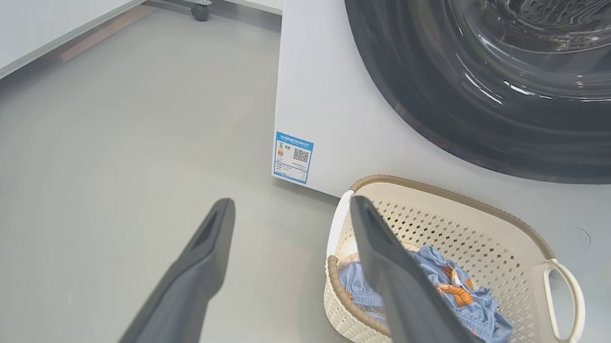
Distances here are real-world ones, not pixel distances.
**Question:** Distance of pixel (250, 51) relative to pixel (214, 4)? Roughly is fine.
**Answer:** Roughly 239 mm.

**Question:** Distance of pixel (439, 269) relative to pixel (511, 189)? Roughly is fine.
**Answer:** Roughly 129 mm.

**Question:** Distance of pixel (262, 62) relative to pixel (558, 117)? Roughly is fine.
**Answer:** Roughly 649 mm.

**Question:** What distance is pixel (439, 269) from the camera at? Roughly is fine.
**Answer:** Roughly 380 mm.

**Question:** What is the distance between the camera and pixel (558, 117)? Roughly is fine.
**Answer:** Roughly 273 mm.

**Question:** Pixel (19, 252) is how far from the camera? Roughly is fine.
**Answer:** Roughly 402 mm.

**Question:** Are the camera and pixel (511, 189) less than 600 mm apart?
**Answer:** Yes.

